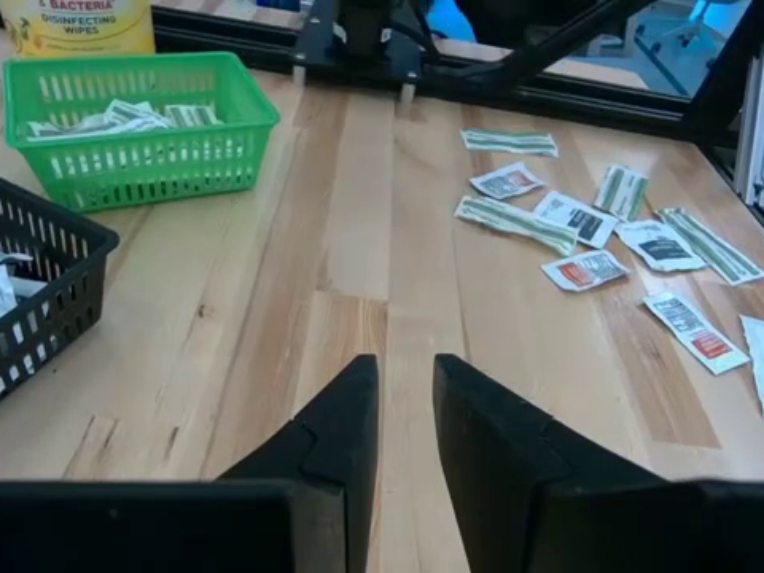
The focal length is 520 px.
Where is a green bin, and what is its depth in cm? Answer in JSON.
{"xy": [101, 172], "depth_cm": 30.7}
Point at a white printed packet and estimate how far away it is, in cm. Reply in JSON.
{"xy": [696, 333], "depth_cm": 32.8}
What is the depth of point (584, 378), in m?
0.29
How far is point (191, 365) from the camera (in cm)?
25.8
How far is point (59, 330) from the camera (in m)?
0.23
